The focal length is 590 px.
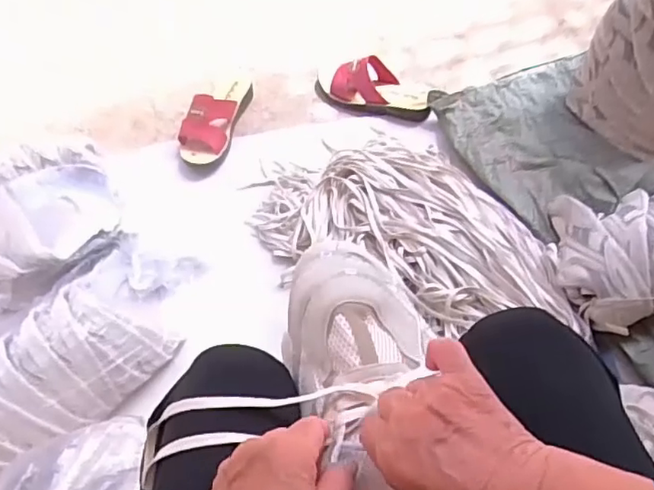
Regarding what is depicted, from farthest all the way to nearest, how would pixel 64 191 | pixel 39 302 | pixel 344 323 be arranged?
pixel 64 191 > pixel 39 302 > pixel 344 323

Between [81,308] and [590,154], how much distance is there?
857 millimetres

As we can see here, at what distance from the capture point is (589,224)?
0.85 meters

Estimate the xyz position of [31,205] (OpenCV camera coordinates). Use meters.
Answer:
(-0.429, -0.058, 0.852)

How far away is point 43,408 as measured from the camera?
72.5 cm

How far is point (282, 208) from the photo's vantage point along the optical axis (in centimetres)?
97.1

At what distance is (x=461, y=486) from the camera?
0.926 ft

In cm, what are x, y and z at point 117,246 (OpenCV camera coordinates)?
(-31.0, 0.2, 86.9)

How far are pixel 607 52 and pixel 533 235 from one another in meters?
0.35

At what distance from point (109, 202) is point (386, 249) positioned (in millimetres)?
413

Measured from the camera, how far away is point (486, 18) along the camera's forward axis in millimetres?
1356

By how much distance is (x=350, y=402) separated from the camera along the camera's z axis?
15.42 inches

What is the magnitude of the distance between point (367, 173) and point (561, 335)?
487 millimetres

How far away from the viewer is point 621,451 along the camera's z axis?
425mm

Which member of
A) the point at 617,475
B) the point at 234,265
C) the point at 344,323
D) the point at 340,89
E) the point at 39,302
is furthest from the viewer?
the point at 340,89

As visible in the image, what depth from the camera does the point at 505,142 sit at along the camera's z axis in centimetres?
103.9

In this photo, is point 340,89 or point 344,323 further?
point 340,89

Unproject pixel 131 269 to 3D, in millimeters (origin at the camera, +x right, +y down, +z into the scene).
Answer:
(-292, 37, 876)

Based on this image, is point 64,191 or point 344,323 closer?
point 344,323

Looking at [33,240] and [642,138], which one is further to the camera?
[642,138]

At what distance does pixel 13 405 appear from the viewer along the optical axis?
2.339ft

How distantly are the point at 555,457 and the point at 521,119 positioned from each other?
907 millimetres

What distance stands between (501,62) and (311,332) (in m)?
0.94
